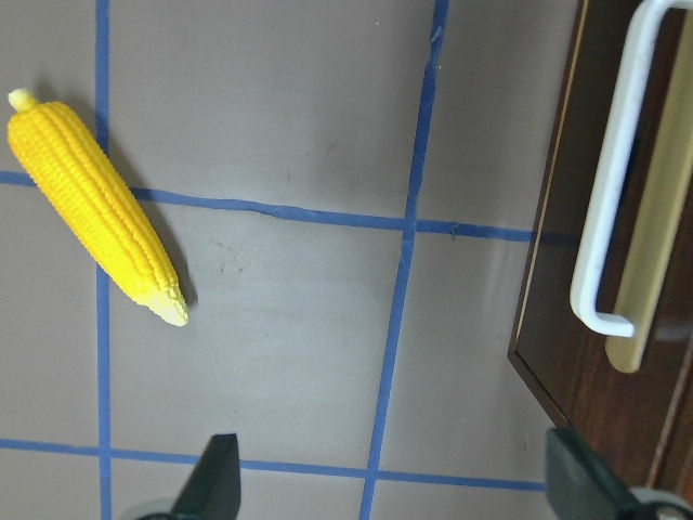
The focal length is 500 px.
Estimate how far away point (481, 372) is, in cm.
44.3
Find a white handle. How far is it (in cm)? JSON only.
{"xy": [636, 60], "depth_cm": 23.2}
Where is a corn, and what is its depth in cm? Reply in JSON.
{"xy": [51, 143], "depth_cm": 33.4}
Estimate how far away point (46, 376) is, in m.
0.43
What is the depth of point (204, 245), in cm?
40.4
